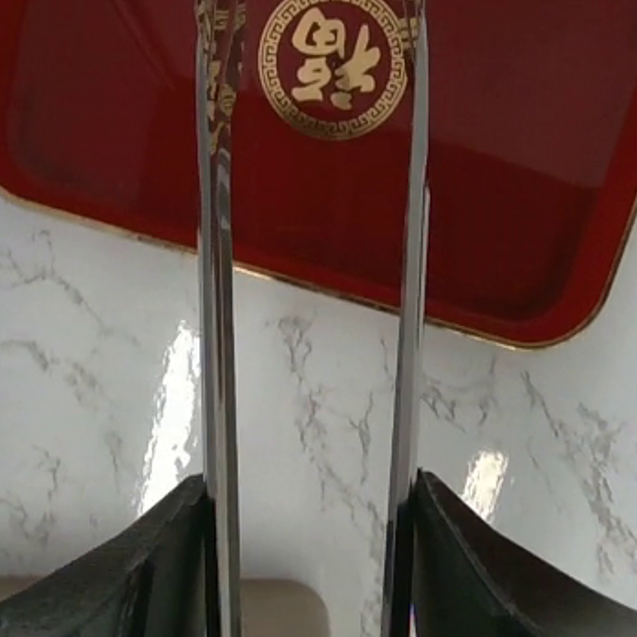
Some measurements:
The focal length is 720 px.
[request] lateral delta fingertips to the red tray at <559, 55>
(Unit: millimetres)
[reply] The TCP must translate sideways to align with the red tray at <559, 55>, by 92 mm to the right.
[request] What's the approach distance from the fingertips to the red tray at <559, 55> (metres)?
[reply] Counting only the direction the gripper points, the red tray at <559, 55> is ahead of the jaw tips by 0.187 m.
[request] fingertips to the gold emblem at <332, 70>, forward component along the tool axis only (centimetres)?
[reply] Along the gripper's pointing direction, the gold emblem at <332, 70> lies ahead of the fingertips by 18.0 cm.
